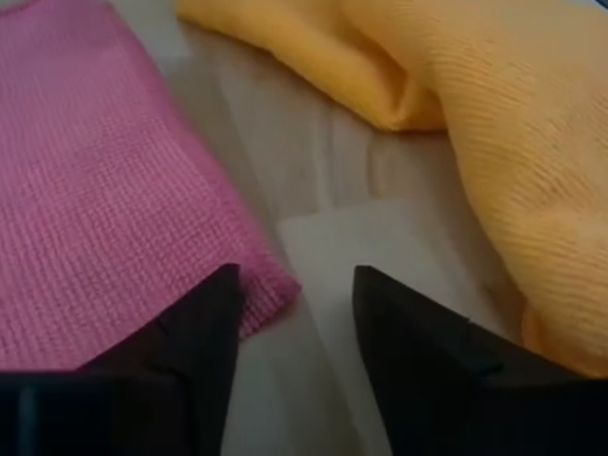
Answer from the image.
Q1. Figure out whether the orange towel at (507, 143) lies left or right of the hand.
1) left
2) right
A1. 2) right

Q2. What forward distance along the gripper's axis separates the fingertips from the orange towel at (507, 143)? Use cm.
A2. 0.6 cm

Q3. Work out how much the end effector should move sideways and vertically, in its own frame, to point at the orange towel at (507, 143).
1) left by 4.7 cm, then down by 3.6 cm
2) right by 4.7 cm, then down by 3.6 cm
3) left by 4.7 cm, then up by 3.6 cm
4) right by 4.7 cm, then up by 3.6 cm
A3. 4) right by 4.7 cm, then up by 3.6 cm

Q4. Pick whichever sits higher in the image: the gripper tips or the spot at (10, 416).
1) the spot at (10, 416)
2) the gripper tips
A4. 2) the gripper tips

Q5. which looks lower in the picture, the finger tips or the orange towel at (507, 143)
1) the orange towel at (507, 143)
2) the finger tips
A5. 2) the finger tips

